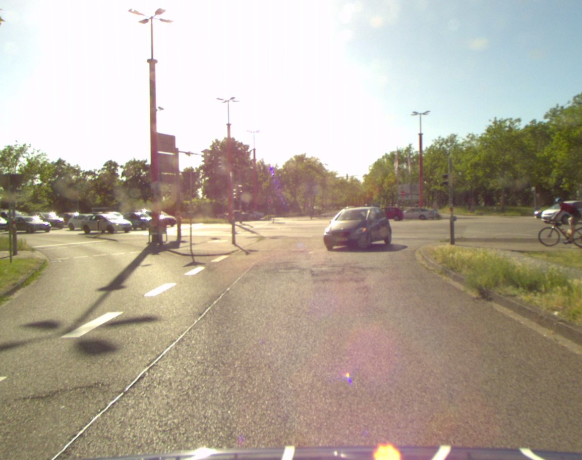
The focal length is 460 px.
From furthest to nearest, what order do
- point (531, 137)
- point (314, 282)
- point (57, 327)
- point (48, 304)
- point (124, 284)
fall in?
point (531, 137) → point (124, 284) → point (314, 282) → point (48, 304) → point (57, 327)

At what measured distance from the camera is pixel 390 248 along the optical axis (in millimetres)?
18320

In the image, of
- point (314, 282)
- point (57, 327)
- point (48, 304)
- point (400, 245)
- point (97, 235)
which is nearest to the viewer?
point (57, 327)

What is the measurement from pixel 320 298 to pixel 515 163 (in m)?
64.3

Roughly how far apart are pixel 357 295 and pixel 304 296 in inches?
39.8

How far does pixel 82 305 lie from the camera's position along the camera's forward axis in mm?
8768

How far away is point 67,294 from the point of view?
1001 centimetres

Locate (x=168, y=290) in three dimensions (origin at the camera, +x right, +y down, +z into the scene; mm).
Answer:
(-2704, 1328, 10163)

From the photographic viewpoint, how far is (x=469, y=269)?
964 centimetres

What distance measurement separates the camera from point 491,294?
764 cm

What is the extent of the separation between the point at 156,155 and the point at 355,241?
521 inches

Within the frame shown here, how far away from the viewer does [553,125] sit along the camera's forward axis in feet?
257

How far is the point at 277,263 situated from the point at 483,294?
7.79 meters

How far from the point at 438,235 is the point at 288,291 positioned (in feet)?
60.4

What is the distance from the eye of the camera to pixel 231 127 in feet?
153

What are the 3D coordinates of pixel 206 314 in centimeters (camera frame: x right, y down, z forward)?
(-141, 139, 765)

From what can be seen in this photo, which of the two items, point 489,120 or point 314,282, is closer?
point 314,282

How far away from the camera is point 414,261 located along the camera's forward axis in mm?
13579

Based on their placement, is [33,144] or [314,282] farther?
[33,144]

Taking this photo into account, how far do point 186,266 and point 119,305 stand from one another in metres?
5.69

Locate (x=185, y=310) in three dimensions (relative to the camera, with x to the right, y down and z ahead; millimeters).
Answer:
(-1839, 1392, 8040)

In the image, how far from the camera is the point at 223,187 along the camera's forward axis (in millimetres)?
77640

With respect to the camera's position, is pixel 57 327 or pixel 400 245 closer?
pixel 57 327
